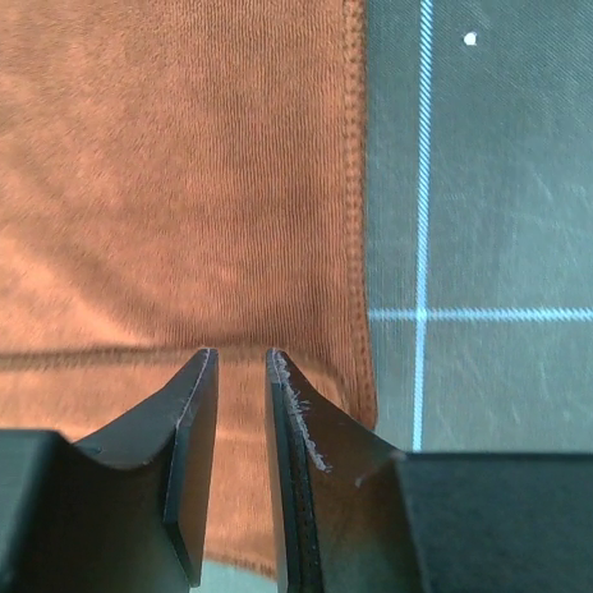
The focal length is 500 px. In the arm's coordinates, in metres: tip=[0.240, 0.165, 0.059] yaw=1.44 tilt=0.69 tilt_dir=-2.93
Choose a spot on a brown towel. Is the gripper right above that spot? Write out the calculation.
Brown towel: at (91, 191)
Where the gripper would land: (270, 330)
Gap right in the picture: about -0.070 m
Gap up in the picture: about 0.050 m
Picture right, in the arm's axes = (cos(yaw), sin(yaw)) = (cos(1.44), sin(1.44)) = (0.130, 0.991)
Picture up, in the arm's axes = (-sin(yaw), cos(yaw)) = (-0.991, 0.130)
Move = gap right * picture right + gap up * picture up = -0.070 * (0.130, 0.991) + 0.050 * (-0.991, 0.130) = (-0.059, -0.063) m
New position = tip + move = (0.240, 0.165) + (-0.059, -0.063) = (0.181, 0.102) m
Length of the move = sqrt((-0.059)^2 + (-0.063)^2) = 0.086 m
Lined up (within 0.02 m)? 0.086 >= 0.02, so no
